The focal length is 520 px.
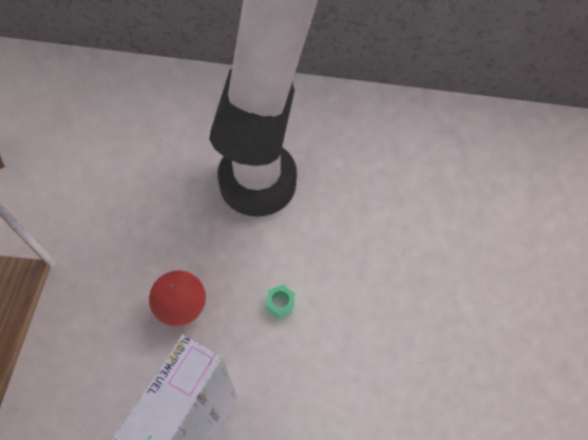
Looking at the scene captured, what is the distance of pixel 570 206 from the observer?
69.6 cm

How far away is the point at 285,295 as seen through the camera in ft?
2.043

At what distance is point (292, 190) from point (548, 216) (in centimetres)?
34.3

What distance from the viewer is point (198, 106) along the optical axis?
76.3 centimetres

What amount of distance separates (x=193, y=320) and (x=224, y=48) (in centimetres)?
41.3

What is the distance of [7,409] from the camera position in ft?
1.842

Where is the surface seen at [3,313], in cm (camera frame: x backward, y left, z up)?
(-59.8, 32.7, -10.6)

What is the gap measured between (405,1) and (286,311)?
41.9 cm

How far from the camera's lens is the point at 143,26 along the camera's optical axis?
76.1 cm

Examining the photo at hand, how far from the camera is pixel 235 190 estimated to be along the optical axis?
65.5cm

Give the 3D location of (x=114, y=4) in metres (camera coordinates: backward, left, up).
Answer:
(-0.732, 0.252, 0.302)

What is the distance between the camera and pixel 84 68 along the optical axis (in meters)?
0.793

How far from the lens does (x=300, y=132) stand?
0.745 metres

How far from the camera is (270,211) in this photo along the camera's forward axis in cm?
66.8

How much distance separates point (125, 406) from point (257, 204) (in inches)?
10.63

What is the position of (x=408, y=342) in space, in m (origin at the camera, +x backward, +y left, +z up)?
(-0.604, -0.132, -0.142)
